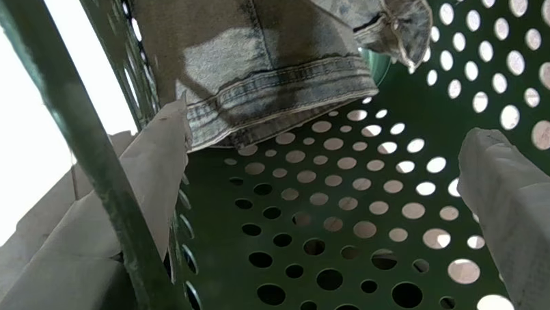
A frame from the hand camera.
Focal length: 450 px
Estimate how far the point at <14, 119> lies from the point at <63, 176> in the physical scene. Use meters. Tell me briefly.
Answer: Between the point at <63, 176> and the point at <14, 119>, the distance is 0.060 m.
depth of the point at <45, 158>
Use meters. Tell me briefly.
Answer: The camera sees the point at <45, 158> at a depth of 0.375 m.
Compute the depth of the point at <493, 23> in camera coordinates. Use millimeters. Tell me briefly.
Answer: The point at <493, 23> appears at a camera distance of 225 mm.
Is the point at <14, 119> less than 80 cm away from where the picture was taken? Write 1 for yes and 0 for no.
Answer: 1
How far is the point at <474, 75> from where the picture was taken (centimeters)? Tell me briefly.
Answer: From where the picture was taken, the point at <474, 75> is about 24.5 cm away.
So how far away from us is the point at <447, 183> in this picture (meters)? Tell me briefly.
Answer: The point at <447, 183> has a depth from the camera of 0.267 m.
